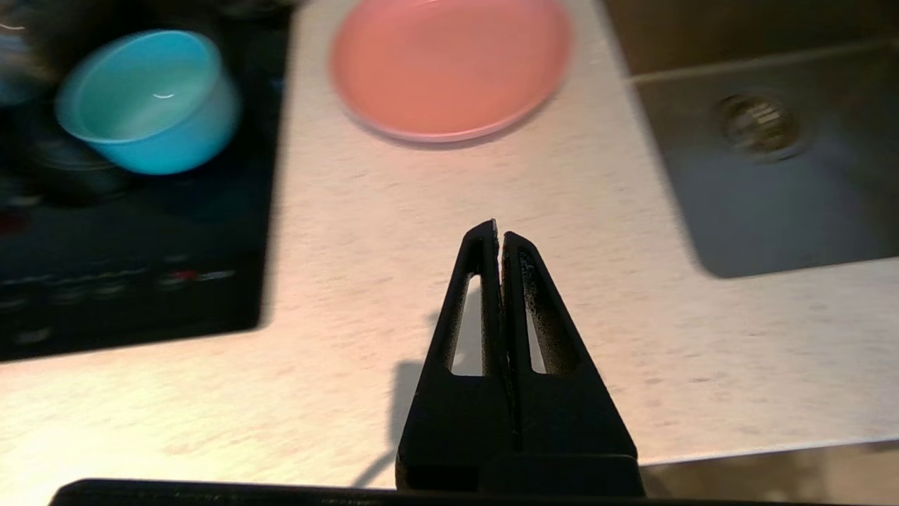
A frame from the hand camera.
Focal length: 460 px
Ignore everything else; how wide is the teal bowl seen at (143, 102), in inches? About 4.5 inches.
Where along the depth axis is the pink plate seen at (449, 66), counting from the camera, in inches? 15.9 inches from the camera.
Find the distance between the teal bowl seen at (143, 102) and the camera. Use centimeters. 38.4 centimeters.
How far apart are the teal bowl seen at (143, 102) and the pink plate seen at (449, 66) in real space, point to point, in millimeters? approx 262 millimeters
